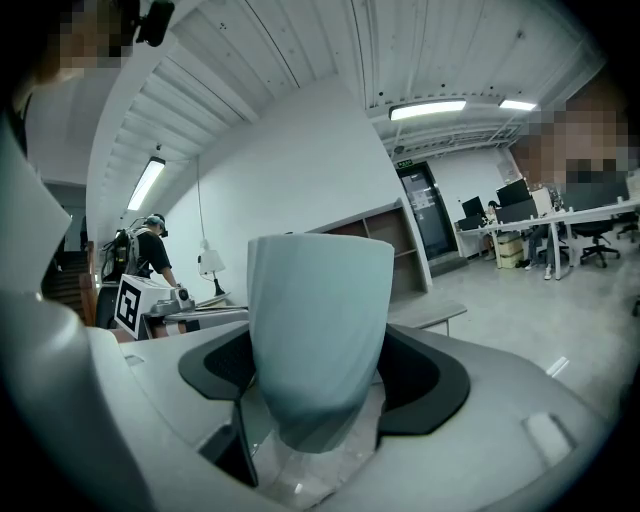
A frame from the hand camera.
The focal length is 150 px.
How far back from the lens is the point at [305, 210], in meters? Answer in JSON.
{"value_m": 1.137}
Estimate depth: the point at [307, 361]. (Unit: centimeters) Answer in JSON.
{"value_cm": 5.7}
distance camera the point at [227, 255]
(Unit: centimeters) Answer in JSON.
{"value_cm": 138.0}
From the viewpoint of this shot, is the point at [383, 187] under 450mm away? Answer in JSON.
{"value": false}
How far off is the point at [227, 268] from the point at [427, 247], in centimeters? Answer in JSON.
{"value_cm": 396.7}
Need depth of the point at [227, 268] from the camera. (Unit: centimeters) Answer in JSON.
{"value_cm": 138.7}
